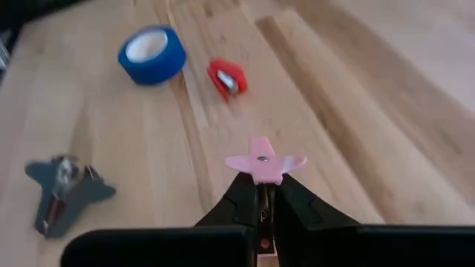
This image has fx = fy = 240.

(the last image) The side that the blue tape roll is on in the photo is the left.
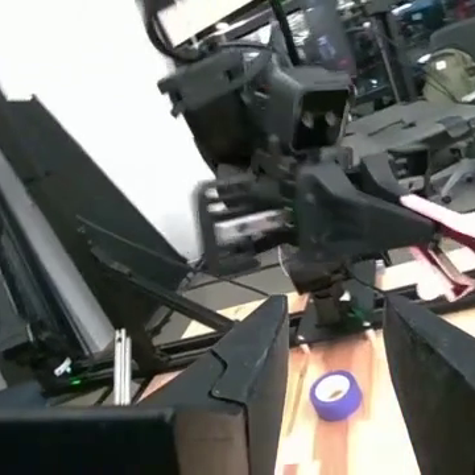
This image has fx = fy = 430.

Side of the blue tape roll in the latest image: right.
